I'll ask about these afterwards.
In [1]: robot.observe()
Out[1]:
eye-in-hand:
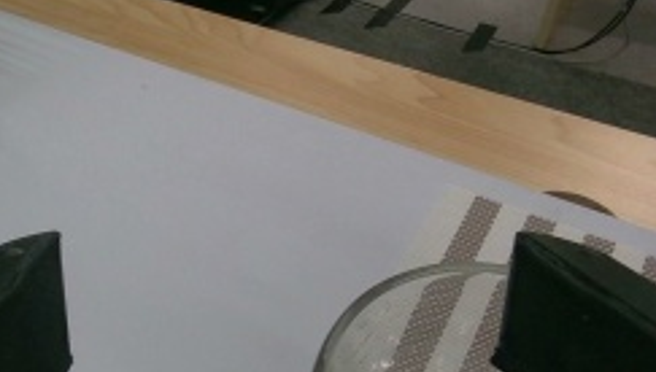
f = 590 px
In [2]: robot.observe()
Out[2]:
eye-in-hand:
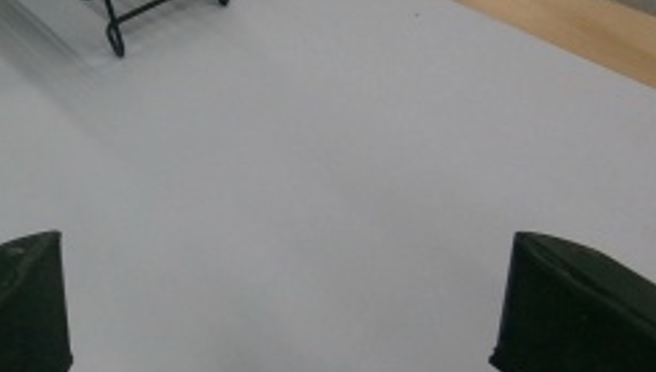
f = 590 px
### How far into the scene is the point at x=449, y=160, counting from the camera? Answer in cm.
That's 23.4 cm.

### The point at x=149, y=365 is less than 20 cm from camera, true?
yep

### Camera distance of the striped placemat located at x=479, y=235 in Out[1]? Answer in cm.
Maybe 25.7 cm.

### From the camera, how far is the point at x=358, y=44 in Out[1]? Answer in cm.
It's about 151.7 cm away.

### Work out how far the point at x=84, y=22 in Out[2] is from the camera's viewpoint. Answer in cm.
Approximately 28.4 cm.

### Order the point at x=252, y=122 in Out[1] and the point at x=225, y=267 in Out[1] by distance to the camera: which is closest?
The closer one is the point at x=225, y=267 in Out[1].

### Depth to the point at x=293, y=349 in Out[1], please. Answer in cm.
Roughly 21.6 cm from the viewpoint.

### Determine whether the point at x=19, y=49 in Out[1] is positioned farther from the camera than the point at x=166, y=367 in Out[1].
yep

